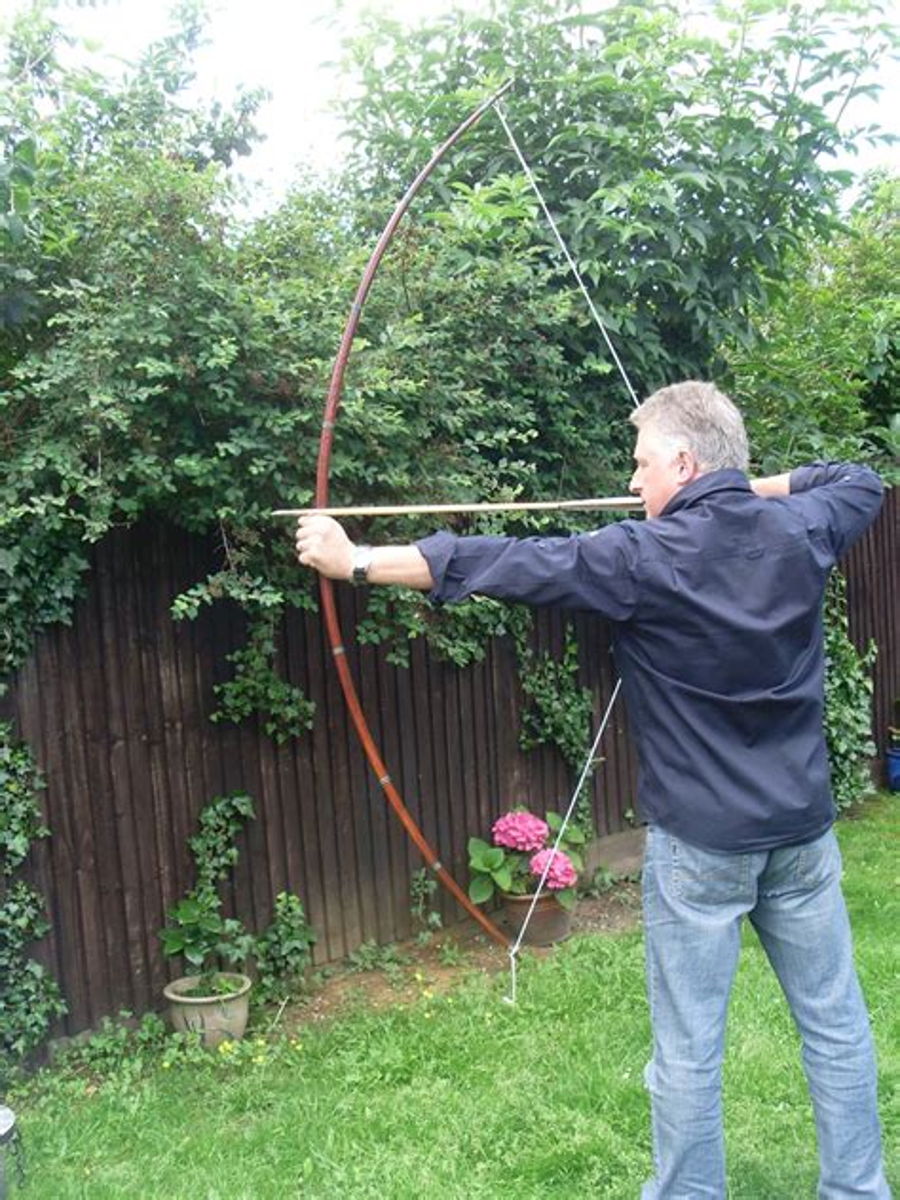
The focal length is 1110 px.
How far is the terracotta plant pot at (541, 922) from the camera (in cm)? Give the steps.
Opposite edges: (502, 919), (570, 919)
Actual size ≈ 28.8 cm
Apparent size = 570 - 502 = 68 px
Distance from the camera = focal length × actual size / apparent size = 1110 × 28.8 / 68 = 470.1 cm
